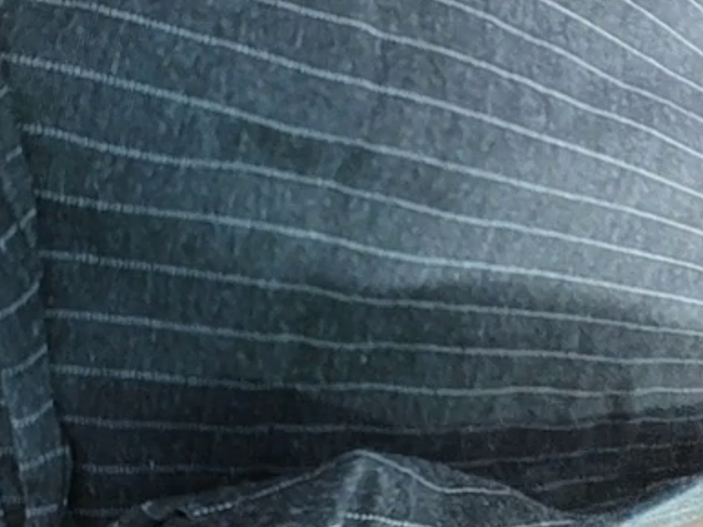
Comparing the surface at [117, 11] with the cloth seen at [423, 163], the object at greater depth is the cloth seen at [423, 163].
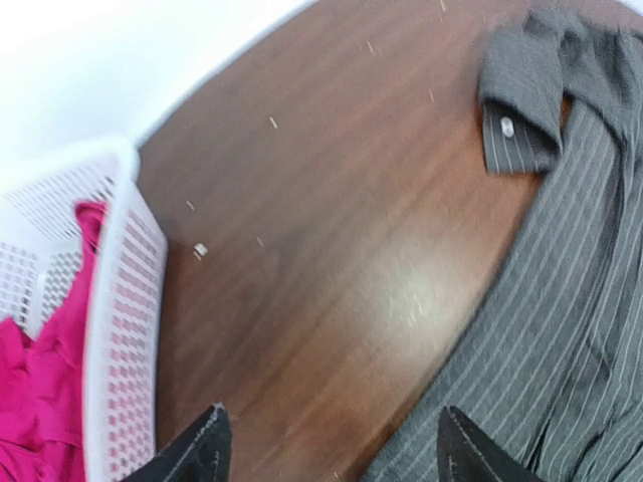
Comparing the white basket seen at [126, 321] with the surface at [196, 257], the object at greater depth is the surface at [196, 257].
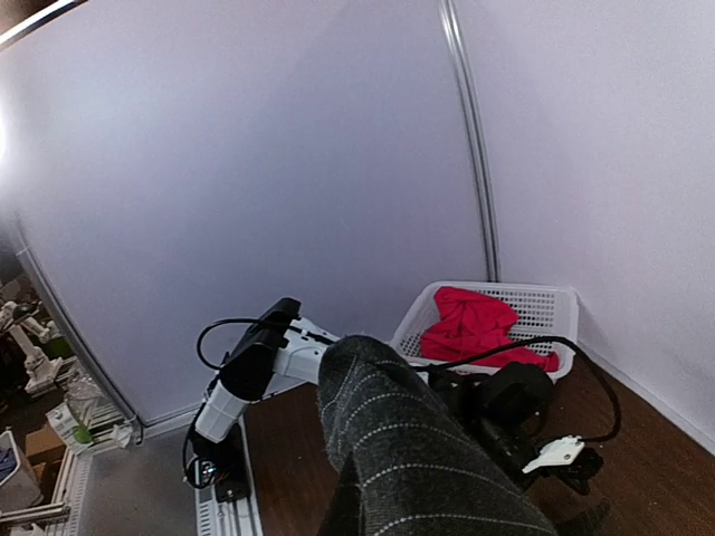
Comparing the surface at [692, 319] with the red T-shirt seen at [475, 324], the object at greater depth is the red T-shirt seen at [475, 324].
